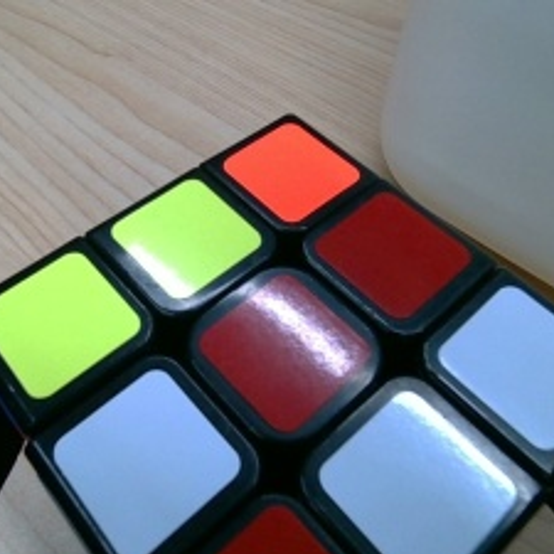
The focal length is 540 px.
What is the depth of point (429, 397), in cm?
6.6
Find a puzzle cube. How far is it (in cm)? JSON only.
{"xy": [281, 370], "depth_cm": 6.8}
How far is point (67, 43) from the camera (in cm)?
22.5
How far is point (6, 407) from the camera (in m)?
0.067
